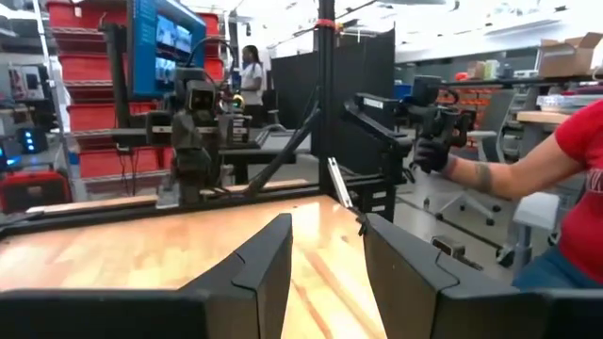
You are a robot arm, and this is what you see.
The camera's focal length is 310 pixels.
A straight line from the surface at (515, 95) to the surface at (294, 81) would be 2.0 m long.
The photo places the surface at (515, 95) at a depth of 2.6 m.
Between the surface at (294, 81) and the surface at (182, 23), the one more in the foreground is the surface at (182, 23).
From the viewpoint of this photo, the surface at (388, 56) is 2.8 m away.
